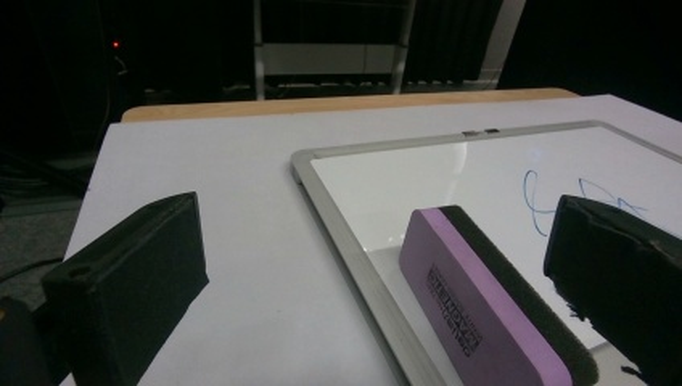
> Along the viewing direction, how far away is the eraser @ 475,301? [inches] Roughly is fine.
~6in.
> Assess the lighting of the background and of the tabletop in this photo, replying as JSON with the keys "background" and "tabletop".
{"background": "dark", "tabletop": "moderately lit"}
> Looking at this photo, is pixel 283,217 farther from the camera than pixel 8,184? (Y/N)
N.
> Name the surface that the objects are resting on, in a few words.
A white-covered tabletop
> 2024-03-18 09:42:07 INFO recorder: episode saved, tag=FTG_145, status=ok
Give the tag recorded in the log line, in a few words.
FTG_145
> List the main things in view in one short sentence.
A whiteboard with blue marker scribbles, a purple eraser and two black gripper fingers are in view above a table.
